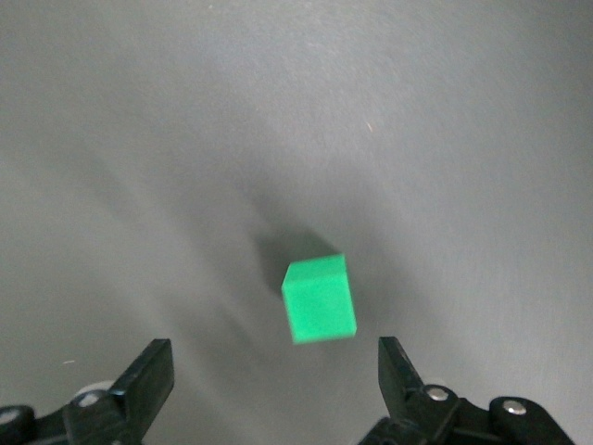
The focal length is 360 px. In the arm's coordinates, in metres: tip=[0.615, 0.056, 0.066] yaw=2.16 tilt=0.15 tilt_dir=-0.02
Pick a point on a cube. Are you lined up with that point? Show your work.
Cube: at (320, 298)
Where the gripper would land: (285, 329)
Error right in the picture: about 0.019 m
Error up in the picture: about 0.017 m
Picture right, in the arm's axes = (cos(yaw), sin(yaw)) = (cos(2.16), sin(2.16)) = (-0.556, 0.831)
Picture up, in the arm's axes = (-sin(yaw), cos(yaw)) = (-0.831, -0.556)
Move = error right * picture right + error up * picture up = 0.019 * (-0.556, 0.831) + 0.017 * (-0.831, -0.556) = (-0.025, 0.006) m
Target = tip + move = (0.615, 0.056) + (-0.025, 0.006) = (0.590, 0.062) m
Distance to move = sqrt((-0.025)^2 + 0.006^2) = 0.026 m
Lined up (within 0.02 m)? 0.026 >= 0.02, so no
